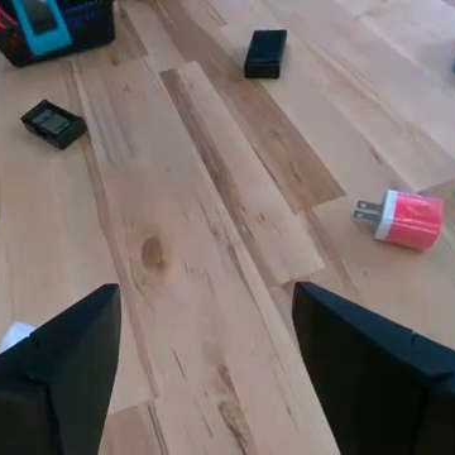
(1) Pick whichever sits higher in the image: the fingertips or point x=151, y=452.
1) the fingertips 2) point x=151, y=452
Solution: 1
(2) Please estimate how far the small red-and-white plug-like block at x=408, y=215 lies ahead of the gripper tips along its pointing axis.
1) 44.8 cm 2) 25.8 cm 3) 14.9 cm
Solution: 3
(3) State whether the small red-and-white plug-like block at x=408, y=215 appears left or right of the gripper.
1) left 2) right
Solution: 2
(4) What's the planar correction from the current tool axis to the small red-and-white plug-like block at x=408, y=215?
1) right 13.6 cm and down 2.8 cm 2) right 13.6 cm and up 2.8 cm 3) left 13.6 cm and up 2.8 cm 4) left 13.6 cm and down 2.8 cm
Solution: 1
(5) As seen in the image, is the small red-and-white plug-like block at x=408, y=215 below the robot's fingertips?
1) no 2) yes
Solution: 1
